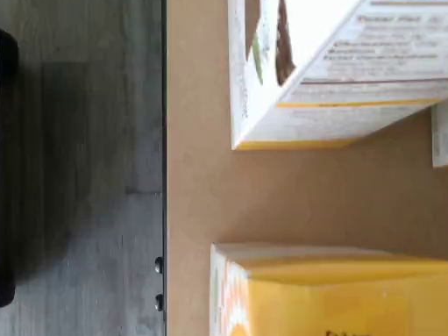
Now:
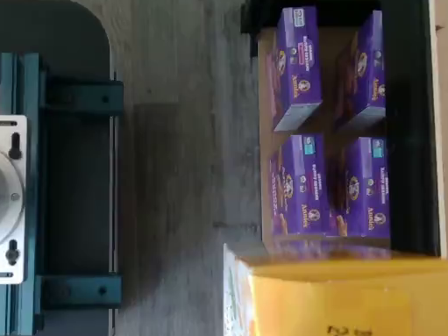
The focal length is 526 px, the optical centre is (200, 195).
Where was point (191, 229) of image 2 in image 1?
[101, 195]
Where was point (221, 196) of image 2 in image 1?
[133, 161]
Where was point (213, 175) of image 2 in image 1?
[125, 140]
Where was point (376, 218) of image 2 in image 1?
hidden
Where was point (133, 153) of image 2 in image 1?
[40, 116]
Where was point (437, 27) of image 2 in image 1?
out of view
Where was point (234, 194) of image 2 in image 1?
[147, 159]
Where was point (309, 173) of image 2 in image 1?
hidden
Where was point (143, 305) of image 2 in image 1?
[49, 274]
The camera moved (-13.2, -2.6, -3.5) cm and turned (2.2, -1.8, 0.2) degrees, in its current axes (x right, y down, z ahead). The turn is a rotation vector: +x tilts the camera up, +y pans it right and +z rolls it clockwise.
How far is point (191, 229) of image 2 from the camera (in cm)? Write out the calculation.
Match in image 1: (101, 195)
Lens distortion: small
Without the rotation = (101, 195) rotated by (-2.2, 1.8, -0.2) degrees = (118, 215)
Parallax in x = 118 - 191 = -73 px
Pixels from centre = 118 - 200 = -82 px
Depth = (focal length · move right - pixels from centre · move ahead) / parallax = (526 · (-13.2) - (-82) · (-3.5)) / (-73) = (-6943.2 - 287) / (-73) = -7230.2 / (-73) = 99.0 cm
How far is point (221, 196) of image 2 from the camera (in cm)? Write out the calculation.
Match in image 1: (133, 161)
Lens distortion: small
Without the rotation = (133, 161) rotated by (-2.2, 1.8, -0.2) degrees = (150, 182)
Parallax in x = 150 - 221 = -71 px
Pixels from centre = 150 - 200 = -50 px
Depth = (focal length · move right - pixels from centre · move ahead) / parallax = (526 · (-13.2) - (-50) · (-3.5)) / (-71) = (-6943.2 - 175) / (-71) = -7118.2 / (-71) = 100.3 cm
